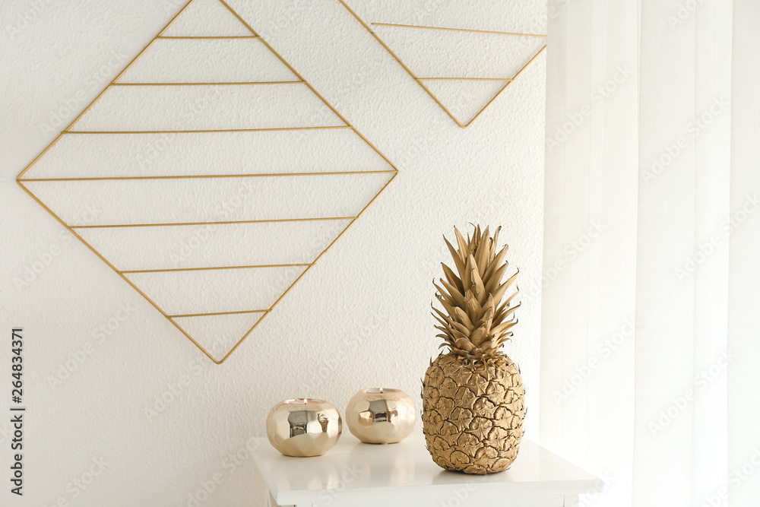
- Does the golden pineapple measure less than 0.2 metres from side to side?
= Yes.
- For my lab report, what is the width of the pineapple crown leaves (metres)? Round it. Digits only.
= 0.1
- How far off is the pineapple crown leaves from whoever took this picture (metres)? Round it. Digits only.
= 1.3
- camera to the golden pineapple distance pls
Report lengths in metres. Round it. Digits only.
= 1.3
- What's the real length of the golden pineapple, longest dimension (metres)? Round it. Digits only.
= 0.3
